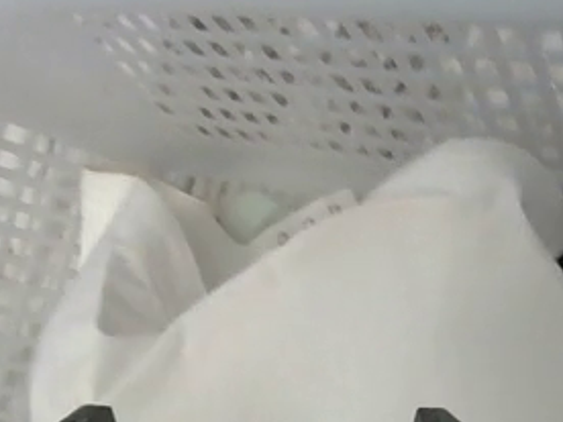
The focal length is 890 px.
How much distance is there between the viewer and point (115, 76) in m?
0.332

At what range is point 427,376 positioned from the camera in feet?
0.700

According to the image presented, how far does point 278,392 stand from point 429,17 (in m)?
0.106

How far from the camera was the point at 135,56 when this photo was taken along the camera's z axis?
0.315 m

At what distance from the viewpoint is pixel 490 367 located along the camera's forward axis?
20.9 cm

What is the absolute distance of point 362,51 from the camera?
26.3cm

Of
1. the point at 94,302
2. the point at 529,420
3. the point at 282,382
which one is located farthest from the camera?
the point at 94,302

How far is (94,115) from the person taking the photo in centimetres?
34.9

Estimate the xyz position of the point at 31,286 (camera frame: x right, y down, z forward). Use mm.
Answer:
(-98, 30, 348)

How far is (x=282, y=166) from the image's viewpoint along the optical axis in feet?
1.136

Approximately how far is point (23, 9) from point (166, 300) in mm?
116

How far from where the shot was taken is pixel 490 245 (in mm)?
216

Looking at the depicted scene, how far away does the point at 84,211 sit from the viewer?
0.345m

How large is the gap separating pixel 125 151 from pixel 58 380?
0.126 meters

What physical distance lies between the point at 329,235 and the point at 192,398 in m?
0.059

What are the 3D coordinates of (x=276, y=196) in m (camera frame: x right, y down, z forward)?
(-0.002, -0.005, 0.358)

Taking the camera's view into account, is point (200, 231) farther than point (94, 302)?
Yes

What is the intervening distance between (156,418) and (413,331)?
0.077 metres

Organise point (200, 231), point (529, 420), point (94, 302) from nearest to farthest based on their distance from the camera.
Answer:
point (529, 420)
point (94, 302)
point (200, 231)

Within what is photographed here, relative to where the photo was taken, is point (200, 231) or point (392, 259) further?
point (200, 231)

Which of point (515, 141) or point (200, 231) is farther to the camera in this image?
point (200, 231)

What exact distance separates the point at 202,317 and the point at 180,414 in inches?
1.09

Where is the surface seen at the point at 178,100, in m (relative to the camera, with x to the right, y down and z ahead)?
(-0.037, -0.039, 0.329)
